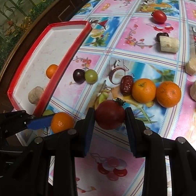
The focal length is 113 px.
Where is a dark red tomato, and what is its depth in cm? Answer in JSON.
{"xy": [109, 115], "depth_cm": 10.4}
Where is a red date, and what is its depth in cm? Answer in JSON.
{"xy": [126, 84], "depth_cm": 16.6}
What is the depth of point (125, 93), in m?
0.167
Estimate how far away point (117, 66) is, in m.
0.209
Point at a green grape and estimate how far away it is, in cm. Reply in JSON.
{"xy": [90, 75], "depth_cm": 19.5}
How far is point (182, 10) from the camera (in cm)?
22.0
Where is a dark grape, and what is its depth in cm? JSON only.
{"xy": [78, 75], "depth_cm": 20.3}
